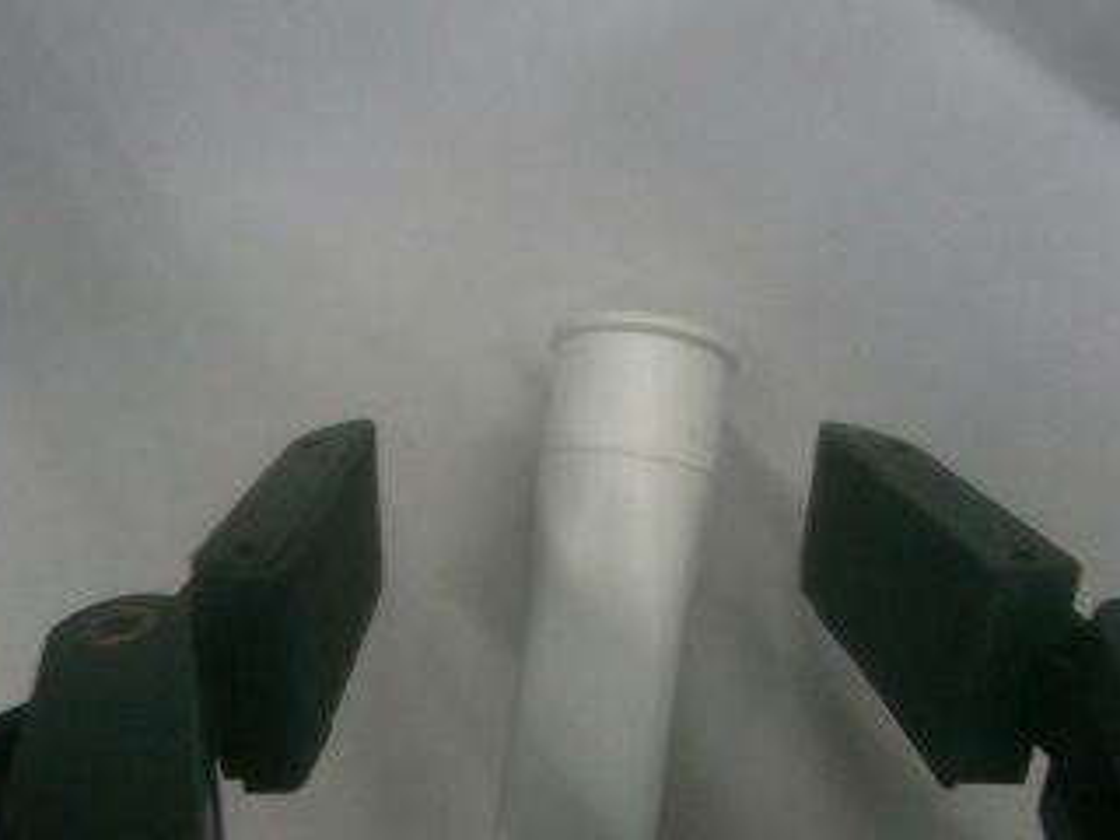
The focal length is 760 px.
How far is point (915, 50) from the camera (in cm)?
13.3
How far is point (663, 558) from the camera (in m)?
0.094
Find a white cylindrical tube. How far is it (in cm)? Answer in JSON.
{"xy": [642, 362], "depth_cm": 9.9}
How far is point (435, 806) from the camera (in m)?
0.111
